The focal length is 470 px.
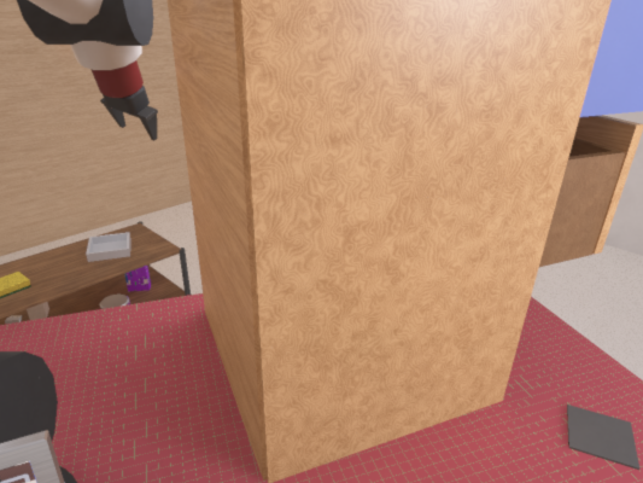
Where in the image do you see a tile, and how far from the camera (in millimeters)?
(601, 436), 502 millimeters

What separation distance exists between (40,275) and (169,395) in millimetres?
988

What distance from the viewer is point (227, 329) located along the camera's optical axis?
50.9 centimetres

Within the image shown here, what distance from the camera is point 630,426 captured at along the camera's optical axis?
515mm

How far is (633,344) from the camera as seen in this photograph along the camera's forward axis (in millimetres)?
2147

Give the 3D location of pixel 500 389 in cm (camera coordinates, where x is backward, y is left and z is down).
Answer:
(-53.8, -20.8, 17.2)

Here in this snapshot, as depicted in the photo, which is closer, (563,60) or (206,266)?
(563,60)

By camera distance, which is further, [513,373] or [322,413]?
[513,373]

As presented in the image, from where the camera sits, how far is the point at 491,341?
19.34 inches

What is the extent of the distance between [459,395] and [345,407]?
145mm

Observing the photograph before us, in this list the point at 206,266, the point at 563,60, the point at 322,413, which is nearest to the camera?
the point at 563,60

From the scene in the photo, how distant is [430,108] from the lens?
0.341m

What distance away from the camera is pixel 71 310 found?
1451 mm

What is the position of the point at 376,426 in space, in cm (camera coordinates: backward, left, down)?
(-47.7, -5.7, 19.1)

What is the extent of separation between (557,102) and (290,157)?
0.234m

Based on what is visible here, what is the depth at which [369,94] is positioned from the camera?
318mm

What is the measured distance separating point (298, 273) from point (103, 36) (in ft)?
1.298

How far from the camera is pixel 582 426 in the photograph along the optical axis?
0.514 meters
